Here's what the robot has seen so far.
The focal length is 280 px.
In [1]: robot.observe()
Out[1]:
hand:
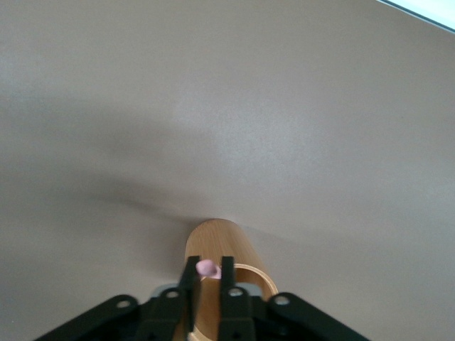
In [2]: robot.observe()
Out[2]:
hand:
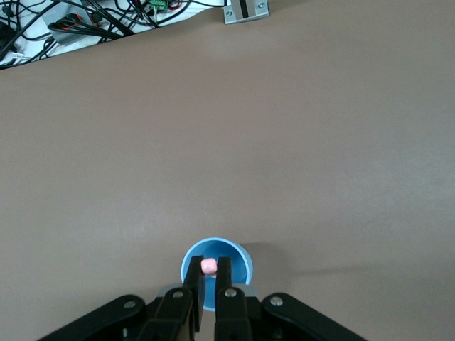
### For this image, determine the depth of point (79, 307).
About 43.4 centimeters

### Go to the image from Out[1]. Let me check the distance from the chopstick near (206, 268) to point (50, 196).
About 24.8 centimeters

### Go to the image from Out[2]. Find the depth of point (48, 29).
About 60.1 centimeters

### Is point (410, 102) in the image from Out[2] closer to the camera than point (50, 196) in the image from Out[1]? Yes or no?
No

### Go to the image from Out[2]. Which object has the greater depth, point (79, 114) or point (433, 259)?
Point (79, 114)

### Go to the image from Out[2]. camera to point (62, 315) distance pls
About 43.8 centimeters

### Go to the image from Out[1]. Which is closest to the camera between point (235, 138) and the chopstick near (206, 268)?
The chopstick near (206, 268)

